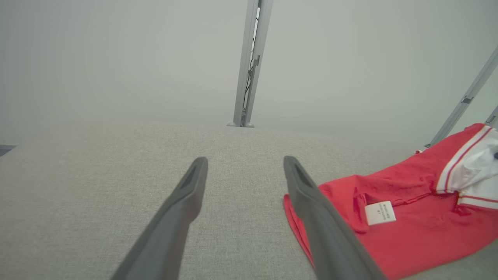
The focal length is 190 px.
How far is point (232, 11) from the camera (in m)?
0.565
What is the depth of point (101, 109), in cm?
67.4
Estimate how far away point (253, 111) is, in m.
0.763
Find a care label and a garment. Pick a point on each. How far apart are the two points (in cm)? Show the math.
Care label: pixel (379, 210), depth ~ 26.4 cm
Garment: pixel (438, 187), depth ~ 30.0 cm
Difference across the image ~ 12.9 cm
Depth difference = 30.0 - 26.4 = 3.6 cm
Straight-line distance = sqrt(difference across the image**2 + depth difference**2) = sqrt(12.9**2 + 3.6**2) = 13.4 cm
